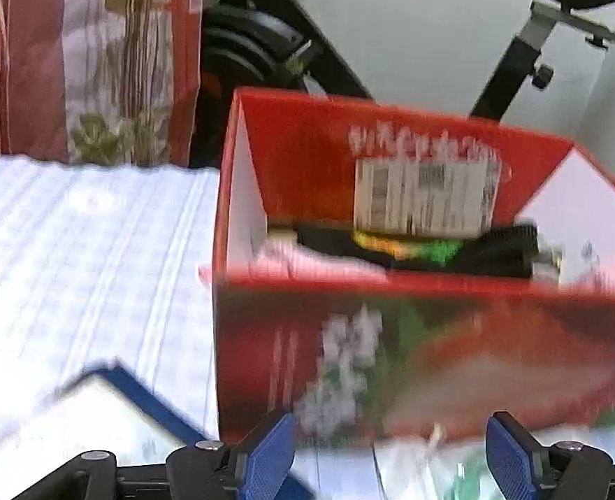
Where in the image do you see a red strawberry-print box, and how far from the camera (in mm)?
[456, 363], 249 mm

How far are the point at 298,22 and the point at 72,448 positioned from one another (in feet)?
3.21

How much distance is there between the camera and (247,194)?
13.78 inches

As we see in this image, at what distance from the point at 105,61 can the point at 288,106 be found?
0.47 metres

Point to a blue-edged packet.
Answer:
(107, 440)

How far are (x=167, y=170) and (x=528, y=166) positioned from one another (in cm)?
36.8

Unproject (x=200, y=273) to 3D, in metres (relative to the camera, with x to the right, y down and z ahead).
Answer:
(-0.086, 0.017, 0.412)

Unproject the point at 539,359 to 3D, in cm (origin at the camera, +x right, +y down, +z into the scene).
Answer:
(12.2, 5.7, 25.4)

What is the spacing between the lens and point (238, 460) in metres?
0.10

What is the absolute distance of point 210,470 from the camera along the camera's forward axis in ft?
0.29

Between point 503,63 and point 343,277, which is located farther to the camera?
point 503,63

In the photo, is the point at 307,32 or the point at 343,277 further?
the point at 307,32

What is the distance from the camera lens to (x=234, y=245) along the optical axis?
24.9 cm

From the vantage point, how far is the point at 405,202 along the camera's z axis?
449mm

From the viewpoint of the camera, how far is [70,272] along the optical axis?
393mm

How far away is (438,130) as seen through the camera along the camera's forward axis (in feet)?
1.36

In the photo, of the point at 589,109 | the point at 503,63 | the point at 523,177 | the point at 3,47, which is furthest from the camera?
the point at 589,109

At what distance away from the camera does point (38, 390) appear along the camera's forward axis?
0.975 ft

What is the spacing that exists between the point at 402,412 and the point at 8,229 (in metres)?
0.38
